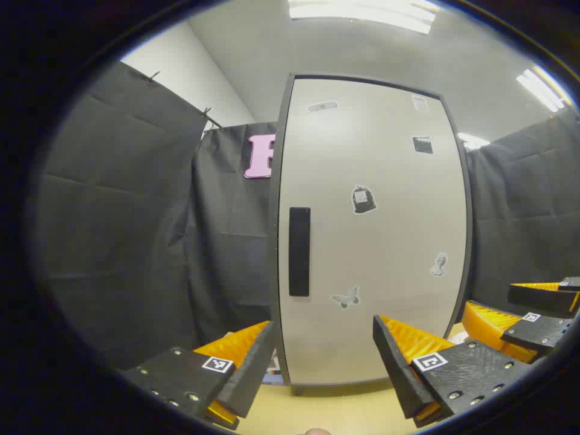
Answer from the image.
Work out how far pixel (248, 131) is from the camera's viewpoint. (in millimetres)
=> 1146mm
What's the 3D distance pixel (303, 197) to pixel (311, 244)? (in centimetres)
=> 8.7cm
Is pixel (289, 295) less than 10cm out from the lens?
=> No
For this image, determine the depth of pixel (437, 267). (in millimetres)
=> 270mm
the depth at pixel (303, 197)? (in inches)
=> 12.2in
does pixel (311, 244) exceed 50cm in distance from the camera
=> No
